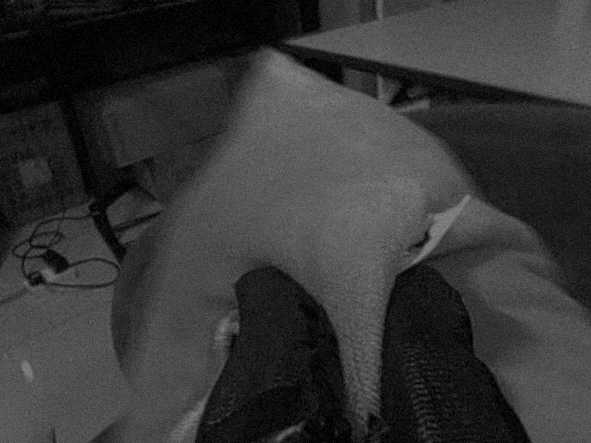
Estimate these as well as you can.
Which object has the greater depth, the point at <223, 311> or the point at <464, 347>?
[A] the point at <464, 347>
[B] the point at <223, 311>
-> B
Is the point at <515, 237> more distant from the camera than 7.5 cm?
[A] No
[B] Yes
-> B
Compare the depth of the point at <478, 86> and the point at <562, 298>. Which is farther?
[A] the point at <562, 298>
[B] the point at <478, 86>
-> B
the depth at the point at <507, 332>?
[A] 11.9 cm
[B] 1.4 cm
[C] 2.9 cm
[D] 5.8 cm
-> A
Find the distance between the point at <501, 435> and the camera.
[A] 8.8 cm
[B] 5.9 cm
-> B
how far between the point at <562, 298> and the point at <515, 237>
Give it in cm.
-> 1.8 cm
